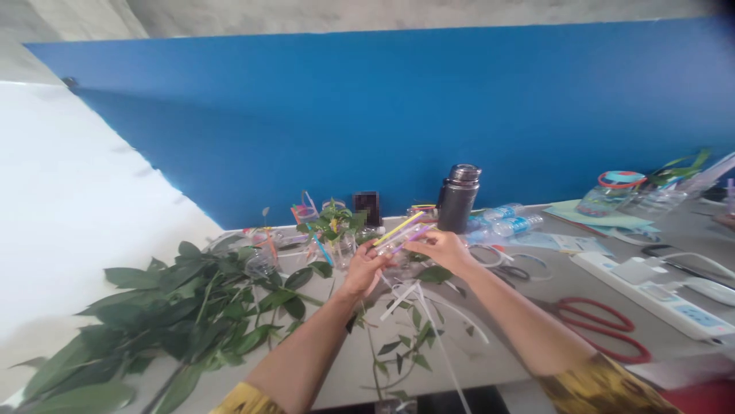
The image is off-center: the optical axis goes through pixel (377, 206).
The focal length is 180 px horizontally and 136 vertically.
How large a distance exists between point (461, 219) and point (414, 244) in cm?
26.2

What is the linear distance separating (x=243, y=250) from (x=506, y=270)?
60.8cm

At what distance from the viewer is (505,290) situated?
268mm

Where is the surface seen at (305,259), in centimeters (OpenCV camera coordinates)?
(-19.4, 19.0, 48.6)

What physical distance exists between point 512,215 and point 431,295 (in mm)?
426

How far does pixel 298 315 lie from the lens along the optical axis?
33.4cm

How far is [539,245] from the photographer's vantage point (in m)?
0.491

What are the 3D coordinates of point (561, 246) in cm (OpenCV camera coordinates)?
(49.3, 14.4, 48.6)

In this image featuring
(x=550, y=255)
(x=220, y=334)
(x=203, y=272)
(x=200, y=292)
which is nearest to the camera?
(x=220, y=334)

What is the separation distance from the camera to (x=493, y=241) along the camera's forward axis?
520mm

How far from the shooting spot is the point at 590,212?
615 mm

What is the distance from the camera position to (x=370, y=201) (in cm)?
57.0

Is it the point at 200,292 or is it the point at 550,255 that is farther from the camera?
the point at 550,255

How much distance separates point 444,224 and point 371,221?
0.229 metres

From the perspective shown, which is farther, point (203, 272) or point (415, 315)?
point (203, 272)

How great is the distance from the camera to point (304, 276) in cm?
42.4

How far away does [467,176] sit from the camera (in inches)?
17.22

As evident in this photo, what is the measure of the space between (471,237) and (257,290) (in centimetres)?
55.6

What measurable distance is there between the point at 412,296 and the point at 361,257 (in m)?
0.145

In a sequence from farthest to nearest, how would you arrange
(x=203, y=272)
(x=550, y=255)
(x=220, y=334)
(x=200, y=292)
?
(x=550, y=255) > (x=203, y=272) > (x=200, y=292) > (x=220, y=334)

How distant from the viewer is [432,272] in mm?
424

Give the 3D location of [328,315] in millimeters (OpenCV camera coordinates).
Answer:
(-80, 236, 294)
